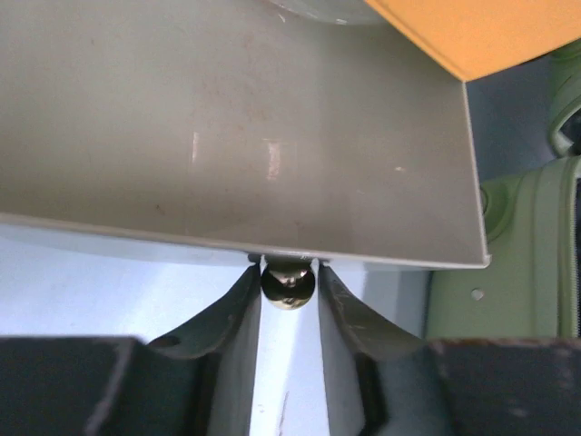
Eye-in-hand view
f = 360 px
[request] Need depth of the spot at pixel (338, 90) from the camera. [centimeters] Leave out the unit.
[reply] 22.5
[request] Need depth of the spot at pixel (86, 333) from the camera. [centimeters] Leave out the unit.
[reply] 15.7
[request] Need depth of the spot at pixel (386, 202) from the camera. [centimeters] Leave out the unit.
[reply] 20.9
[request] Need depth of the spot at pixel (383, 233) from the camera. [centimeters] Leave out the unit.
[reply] 19.8
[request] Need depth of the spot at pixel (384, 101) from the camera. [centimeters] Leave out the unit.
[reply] 22.0
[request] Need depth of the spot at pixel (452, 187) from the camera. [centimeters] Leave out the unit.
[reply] 20.1
